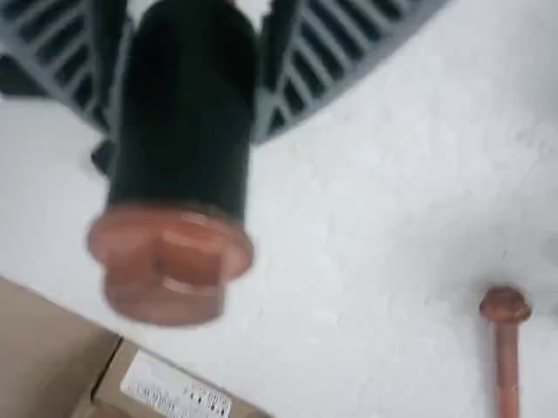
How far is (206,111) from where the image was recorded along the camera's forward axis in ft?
0.356

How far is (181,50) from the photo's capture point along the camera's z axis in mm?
114

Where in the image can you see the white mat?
[392, 192]

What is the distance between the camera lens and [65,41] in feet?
0.329

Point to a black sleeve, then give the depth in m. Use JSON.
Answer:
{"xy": [179, 122], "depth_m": 0.105}

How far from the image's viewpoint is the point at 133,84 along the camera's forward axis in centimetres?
11.3

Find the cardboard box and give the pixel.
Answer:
(52,367)

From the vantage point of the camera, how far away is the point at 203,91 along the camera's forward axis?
111mm
